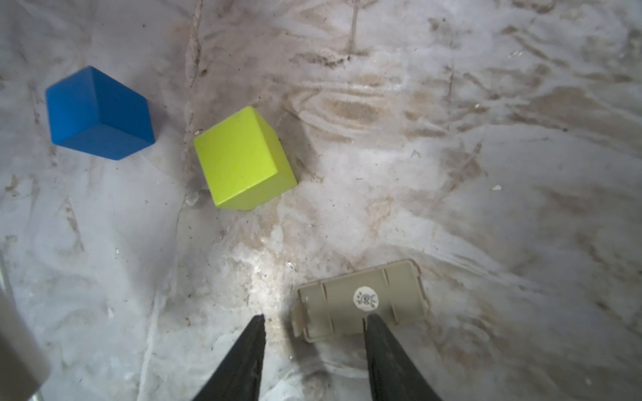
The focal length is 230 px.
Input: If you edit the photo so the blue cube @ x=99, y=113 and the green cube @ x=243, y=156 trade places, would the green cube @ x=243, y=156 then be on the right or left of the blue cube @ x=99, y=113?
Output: left
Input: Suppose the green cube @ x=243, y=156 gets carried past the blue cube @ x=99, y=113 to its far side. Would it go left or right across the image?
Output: left
